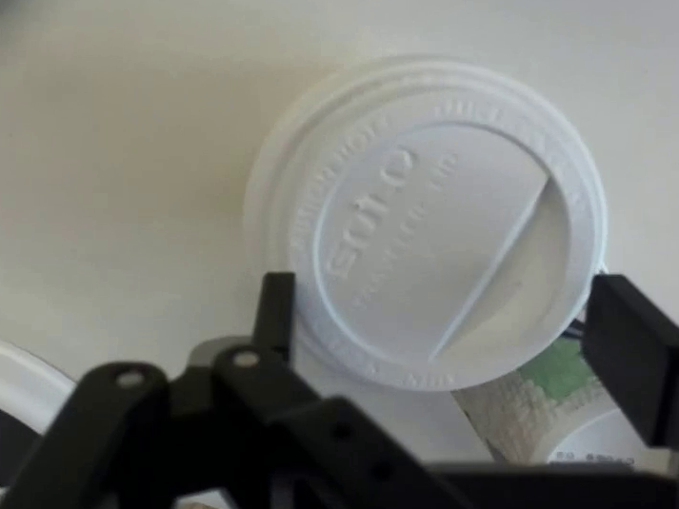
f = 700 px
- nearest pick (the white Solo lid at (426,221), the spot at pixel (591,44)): The white Solo lid at (426,221)
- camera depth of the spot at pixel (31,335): 12.2 in
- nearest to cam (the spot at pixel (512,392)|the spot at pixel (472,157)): The spot at pixel (472,157)
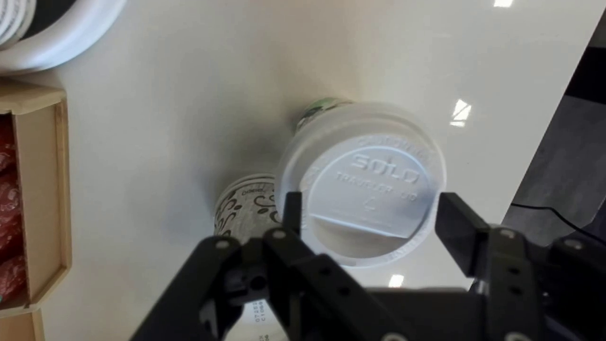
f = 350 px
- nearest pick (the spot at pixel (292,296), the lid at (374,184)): The spot at pixel (292,296)
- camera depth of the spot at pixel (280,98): 10.7 in
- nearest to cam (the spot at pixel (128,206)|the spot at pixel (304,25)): The spot at pixel (304,25)
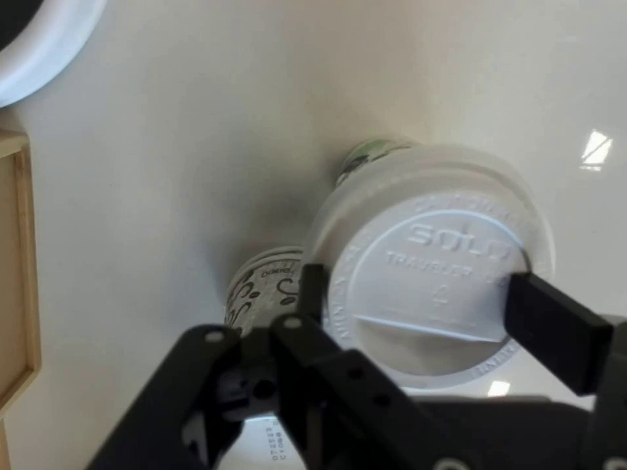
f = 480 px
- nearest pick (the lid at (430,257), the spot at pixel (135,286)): The lid at (430,257)
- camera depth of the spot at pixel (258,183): 10.9 in
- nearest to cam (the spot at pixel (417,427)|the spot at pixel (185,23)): The spot at pixel (417,427)
